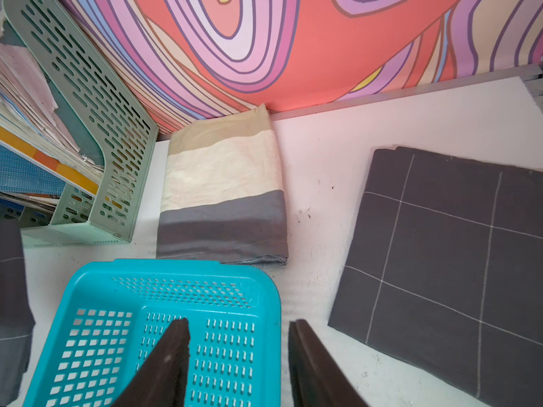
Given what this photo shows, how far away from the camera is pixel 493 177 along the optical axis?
0.320 m

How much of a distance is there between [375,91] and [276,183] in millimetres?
251

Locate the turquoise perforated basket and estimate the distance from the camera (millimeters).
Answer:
[175,268], 240 millimeters

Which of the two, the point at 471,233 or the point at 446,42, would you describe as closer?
the point at 471,233

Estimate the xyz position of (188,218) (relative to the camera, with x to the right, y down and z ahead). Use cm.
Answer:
(-14.1, 2.4, 36.9)

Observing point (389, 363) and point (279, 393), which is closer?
point (279, 393)

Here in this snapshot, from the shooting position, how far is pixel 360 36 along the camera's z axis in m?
0.362

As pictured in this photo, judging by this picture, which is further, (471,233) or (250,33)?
(250,33)

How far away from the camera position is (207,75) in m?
0.409

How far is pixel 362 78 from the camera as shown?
418mm

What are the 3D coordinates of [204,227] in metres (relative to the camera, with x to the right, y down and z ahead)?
(-0.110, 0.036, 0.358)

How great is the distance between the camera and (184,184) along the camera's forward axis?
397 mm

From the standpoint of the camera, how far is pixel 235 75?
41.1cm

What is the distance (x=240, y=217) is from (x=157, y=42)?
0.308m

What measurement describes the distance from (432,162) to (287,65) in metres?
0.262

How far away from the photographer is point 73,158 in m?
0.309

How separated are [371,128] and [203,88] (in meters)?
0.310

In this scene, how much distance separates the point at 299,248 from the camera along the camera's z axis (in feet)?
1.080
